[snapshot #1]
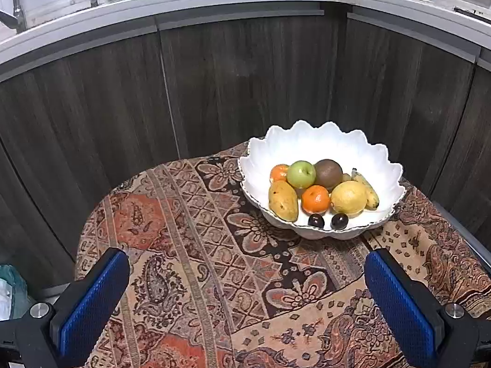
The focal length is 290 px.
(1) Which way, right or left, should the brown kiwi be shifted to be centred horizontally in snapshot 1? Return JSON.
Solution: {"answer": "left"}
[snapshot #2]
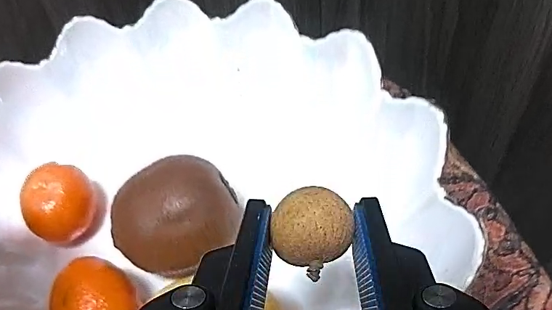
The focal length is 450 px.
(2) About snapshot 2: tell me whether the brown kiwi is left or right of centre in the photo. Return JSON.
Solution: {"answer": "left"}
